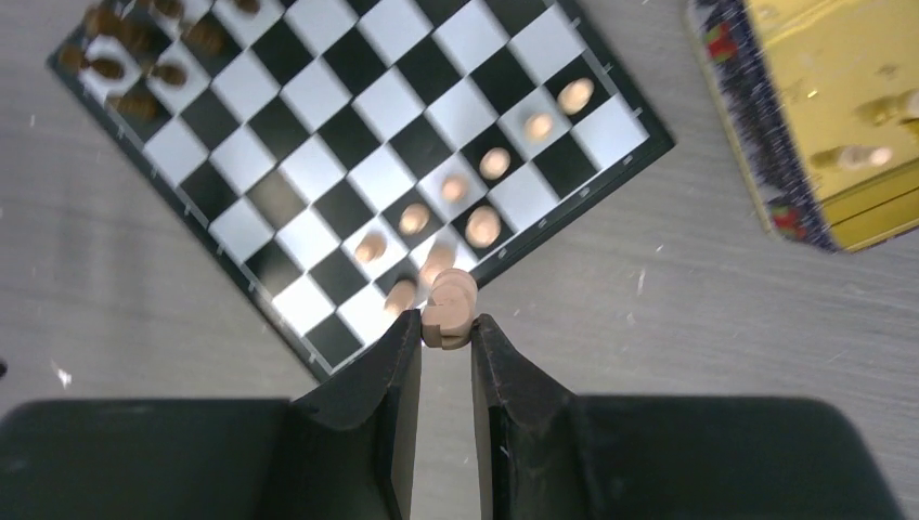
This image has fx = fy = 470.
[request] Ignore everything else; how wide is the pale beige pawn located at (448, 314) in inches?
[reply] Around 0.6 inches
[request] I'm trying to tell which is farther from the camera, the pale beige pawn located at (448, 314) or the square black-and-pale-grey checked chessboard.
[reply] The square black-and-pale-grey checked chessboard
